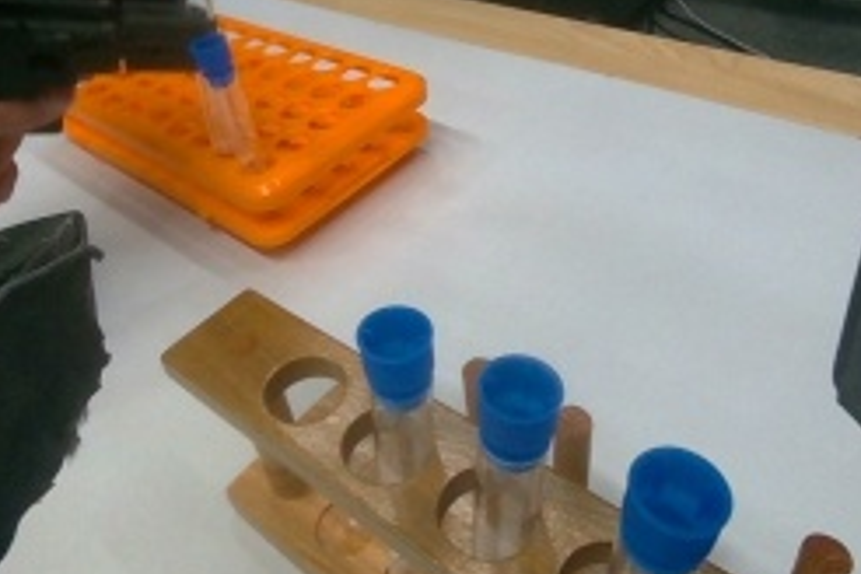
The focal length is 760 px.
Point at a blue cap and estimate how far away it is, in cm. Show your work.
Location: (680, 498)
Endpoints: (621, 514), (729, 514)
Size in pixels = 729 - 621 = 108 px
Actual size ~ 1.7 cm
Distance = focal length * actual size / size in pixels = 760 * 1.7 / 108 = 12.0 cm
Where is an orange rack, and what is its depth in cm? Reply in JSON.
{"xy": [334, 103], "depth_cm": 40.1}
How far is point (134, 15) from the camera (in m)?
0.322
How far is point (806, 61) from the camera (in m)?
1.617
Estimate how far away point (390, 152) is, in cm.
40.7
